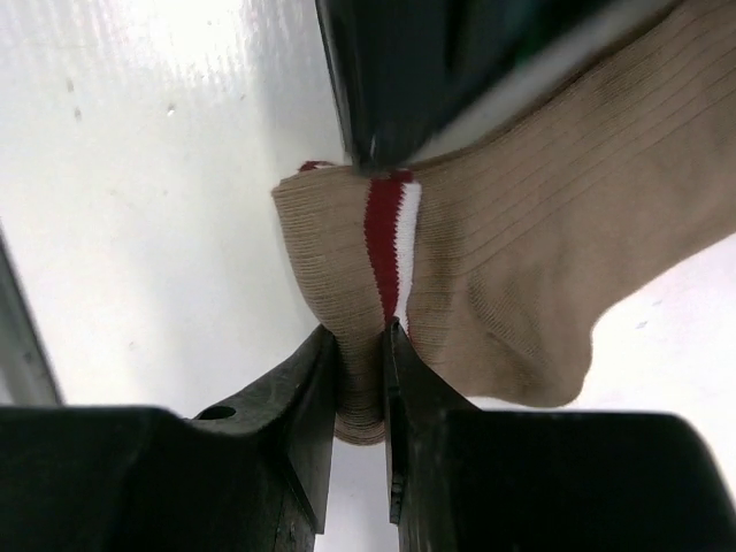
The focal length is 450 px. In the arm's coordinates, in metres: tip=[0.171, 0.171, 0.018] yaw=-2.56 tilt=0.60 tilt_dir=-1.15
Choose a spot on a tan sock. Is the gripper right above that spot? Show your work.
Tan sock: at (550, 219)
Where the gripper would land: (361, 329)
Offset right in the picture ≈ 0.066 m
Offset up in the picture ≈ 0.033 m
Picture right, in the arm's axes = (cos(yaw), sin(yaw)) = (cos(-2.56), sin(-2.56)) = (-0.836, -0.549)
Picture up, in the arm's axes = (-sin(yaw), cos(yaw)) = (0.549, -0.836)
Move = offset right · picture right + offset up · picture up = 0.066 · (-0.836, -0.549) + 0.033 · (0.549, -0.836) = (-0.037, -0.064) m
Target = tip + move = (0.171, 0.171) + (-0.037, -0.064) = (0.134, 0.107) m
Distance to move = √((-0.037)² + (-0.064)²) = 0.074 m
Lined up (within 0.02 m)? 0.074 ≥ 0.02, so no
